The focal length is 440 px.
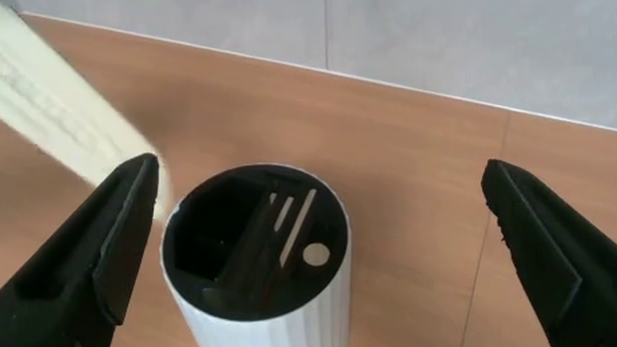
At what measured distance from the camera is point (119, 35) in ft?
3.174

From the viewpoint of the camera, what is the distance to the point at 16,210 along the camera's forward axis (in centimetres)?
63.1

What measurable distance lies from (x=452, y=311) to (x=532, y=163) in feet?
0.927

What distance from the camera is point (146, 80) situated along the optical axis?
0.857m

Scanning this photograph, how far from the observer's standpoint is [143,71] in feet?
2.884

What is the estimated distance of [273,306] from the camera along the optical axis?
0.293 m

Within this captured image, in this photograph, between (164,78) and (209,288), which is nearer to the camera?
(209,288)

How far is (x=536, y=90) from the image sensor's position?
0.699 metres

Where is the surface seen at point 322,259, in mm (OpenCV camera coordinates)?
(9, 63, 317)

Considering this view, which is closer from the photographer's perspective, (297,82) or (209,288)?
(209,288)

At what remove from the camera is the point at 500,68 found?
2.280 feet

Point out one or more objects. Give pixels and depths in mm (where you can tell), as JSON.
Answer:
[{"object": "blade", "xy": [42, 94]}, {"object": "holder", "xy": [261, 295], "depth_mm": 299}]

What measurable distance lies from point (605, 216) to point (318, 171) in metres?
0.382

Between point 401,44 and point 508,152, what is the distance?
24.5cm

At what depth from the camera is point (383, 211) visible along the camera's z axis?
59.5cm

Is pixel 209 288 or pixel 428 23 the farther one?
pixel 428 23

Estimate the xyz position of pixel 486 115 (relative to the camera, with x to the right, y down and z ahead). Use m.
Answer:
(0.289, -0.095, 0.721)

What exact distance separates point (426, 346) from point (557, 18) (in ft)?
1.561
